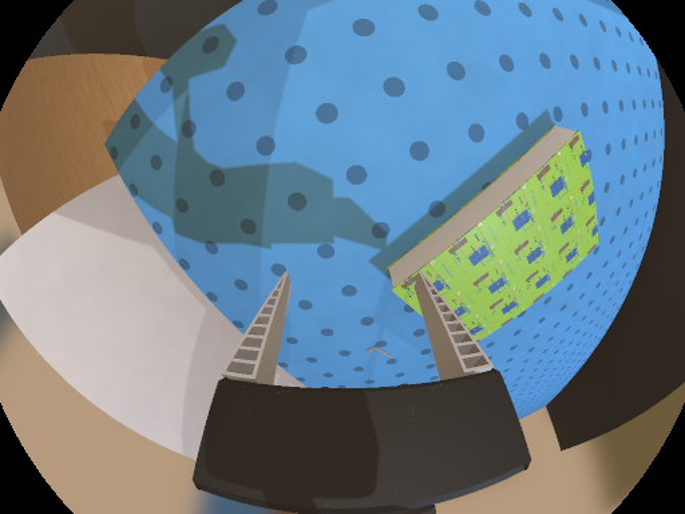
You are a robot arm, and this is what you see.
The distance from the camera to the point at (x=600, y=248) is 20.5 centimeters.
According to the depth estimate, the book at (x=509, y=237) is 16.8 centimeters from the camera.
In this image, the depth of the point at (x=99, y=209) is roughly 22.2 centimeters.
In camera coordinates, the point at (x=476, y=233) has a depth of 16.7 centimeters.
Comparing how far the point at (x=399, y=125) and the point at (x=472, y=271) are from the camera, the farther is the point at (x=472, y=271).
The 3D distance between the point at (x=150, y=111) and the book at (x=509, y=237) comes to 35.3 centimeters.
